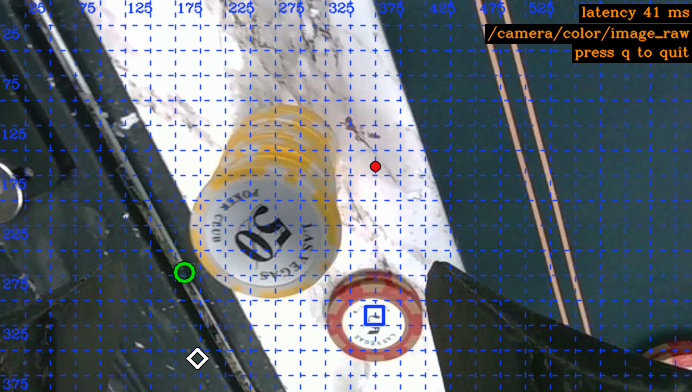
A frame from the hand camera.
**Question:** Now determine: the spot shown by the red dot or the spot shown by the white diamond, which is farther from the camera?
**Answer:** The spot shown by the white diamond.

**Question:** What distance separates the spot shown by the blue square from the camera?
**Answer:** 8.8 in.

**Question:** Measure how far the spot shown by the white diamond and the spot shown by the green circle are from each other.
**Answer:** 1.8 in.

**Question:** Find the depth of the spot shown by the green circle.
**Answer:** 9.1 in.

